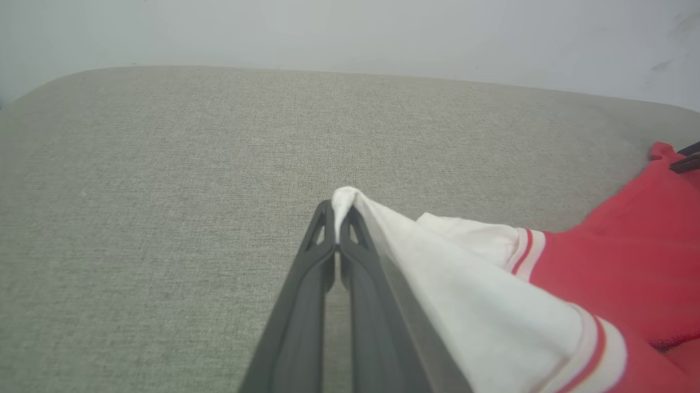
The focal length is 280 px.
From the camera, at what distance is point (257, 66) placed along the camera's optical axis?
0.53 m

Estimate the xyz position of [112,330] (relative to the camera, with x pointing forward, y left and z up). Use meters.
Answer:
(0.132, 0.118, -0.067)

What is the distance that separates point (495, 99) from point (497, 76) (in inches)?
11.63

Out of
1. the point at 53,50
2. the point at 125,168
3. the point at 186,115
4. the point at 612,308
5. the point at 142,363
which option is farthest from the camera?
the point at 53,50

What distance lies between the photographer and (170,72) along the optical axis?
0.34 metres

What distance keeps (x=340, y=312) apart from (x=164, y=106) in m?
0.27

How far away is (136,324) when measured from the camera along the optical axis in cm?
13.5

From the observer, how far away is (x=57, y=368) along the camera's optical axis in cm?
11.9

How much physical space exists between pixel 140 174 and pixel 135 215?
4.2 centimetres

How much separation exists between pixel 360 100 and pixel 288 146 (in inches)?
4.68

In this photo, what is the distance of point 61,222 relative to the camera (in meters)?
0.17

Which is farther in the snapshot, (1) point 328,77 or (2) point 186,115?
(1) point 328,77

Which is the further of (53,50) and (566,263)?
(53,50)

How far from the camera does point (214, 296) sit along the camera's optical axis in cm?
14.8

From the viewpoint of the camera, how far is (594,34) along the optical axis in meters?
0.53

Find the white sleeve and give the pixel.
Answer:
(439, 259)

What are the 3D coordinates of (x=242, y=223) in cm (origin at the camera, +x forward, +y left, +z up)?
(17.8, 6.9, -1.7)

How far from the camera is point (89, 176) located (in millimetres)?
197
